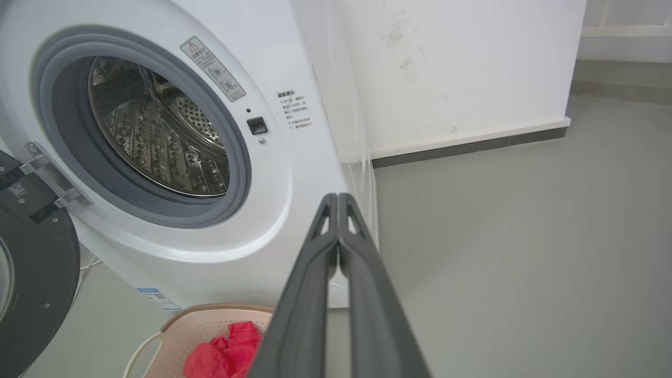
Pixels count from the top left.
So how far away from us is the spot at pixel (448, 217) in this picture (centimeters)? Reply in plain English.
The picture puts the spot at pixel (448, 217) at a depth of 77.1cm.
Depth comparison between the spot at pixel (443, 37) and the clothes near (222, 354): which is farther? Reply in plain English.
Of the spot at pixel (443, 37) and the clothes near (222, 354), the one farther from the camera is the spot at pixel (443, 37).
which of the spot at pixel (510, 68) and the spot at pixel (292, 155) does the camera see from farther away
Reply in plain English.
Ranking the spot at pixel (510, 68) and the spot at pixel (292, 155) by depth, the farther comes out as the spot at pixel (510, 68).
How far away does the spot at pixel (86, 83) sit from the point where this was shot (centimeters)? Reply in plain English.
The distance between the lens and the spot at pixel (86, 83) is 42.7cm.
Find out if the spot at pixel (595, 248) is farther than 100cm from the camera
no
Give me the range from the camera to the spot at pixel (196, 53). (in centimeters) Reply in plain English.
The distance from the camera to the spot at pixel (196, 53) is 30.9cm.
